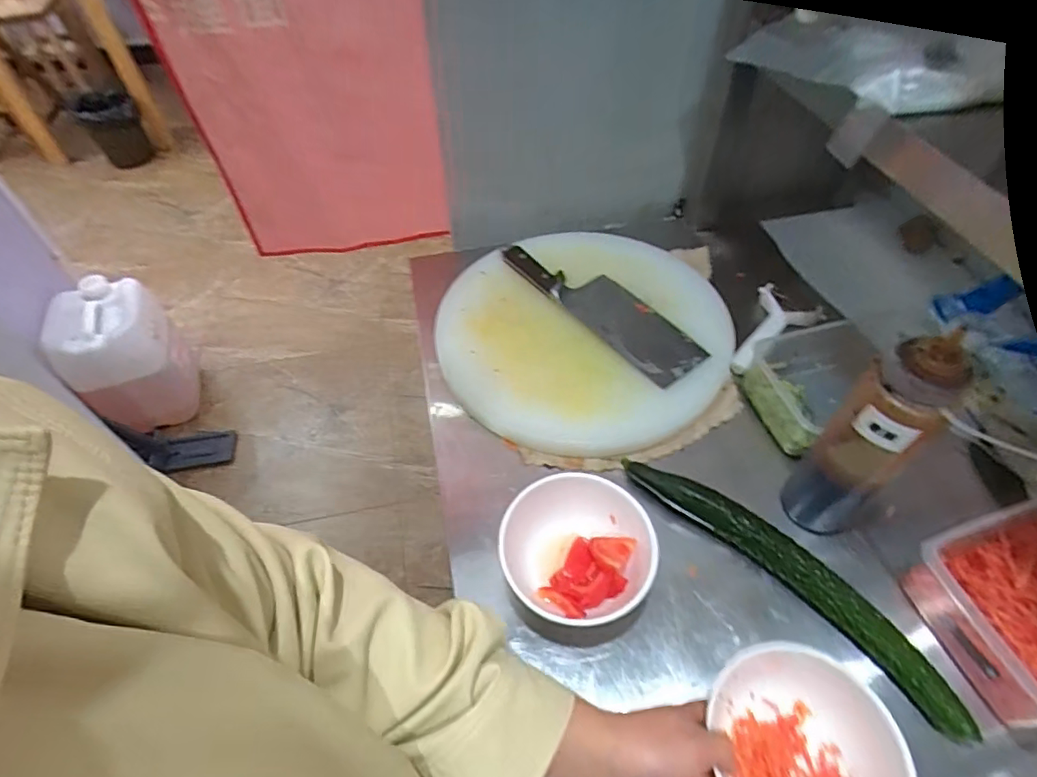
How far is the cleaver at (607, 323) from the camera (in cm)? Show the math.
Edge pixels: (516, 244), (683, 378)
Actual size: about 27.6 cm
Size in the image = sqrt((683 - 516)^2 + (378 - 244)^2) = 214 px
Focal length: about 550 px
Depth = focal length * actual size / size in the image = 550 * 27.6 / 214 = 70.9 cm
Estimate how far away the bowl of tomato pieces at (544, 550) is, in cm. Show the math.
Edge pixels: (497, 550), (658, 550)
Actual size: about 14.8 cm
Size in the image = 658 - 497 = 161 px
Depth = focal length * actual size / size in the image = 550 * 14.8 / 161 = 50.6 cm
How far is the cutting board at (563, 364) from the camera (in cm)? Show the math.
Edge pixels: (434, 343), (736, 343)
Actual size: about 38.9 cm
Size in the image = 736 - 434 = 302 px
Depth = focal length * actual size / size in the image = 550 * 38.9 / 302 = 70.8 cm
